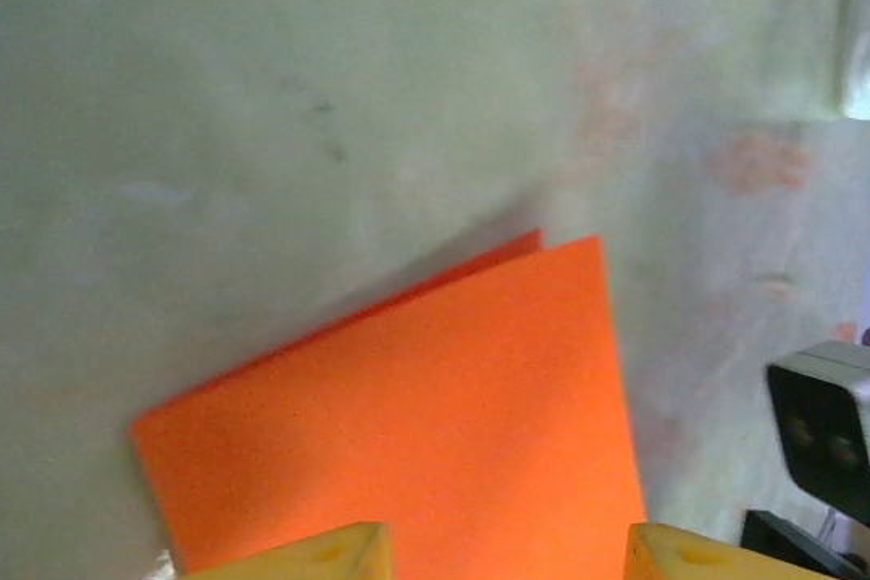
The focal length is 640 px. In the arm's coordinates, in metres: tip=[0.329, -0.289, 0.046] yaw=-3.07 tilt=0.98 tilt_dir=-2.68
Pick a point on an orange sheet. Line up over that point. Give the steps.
Orange sheet: pixel (455, 417)
Where the gripper would land: (360, 459)
Error right in the image ≈ 0.023 m
Error up in the image ≈ 0.001 m
Image right, in the arm's axes = (cos(yaw), sin(yaw)) = (cos(-3.07), sin(-3.07)) = (-0.997, -0.072)
Image up, in the arm's axes = (-sin(yaw), cos(yaw)) = (0.072, -0.997)
Move = error right × image right + error up × image up = 0.023 × (-0.997, -0.072) + 0.001 × (0.072, -0.997) = (-0.023, -0.003) m
Target = tip + move = (0.329, -0.289) + (-0.023, -0.003) = (0.306, -0.292) m
Length of the move = √((-0.023)² + (-0.003)²) = 0.023 m
Lined up before moving (within 0.02 m)? 0.023 ≥ 0.02, so no
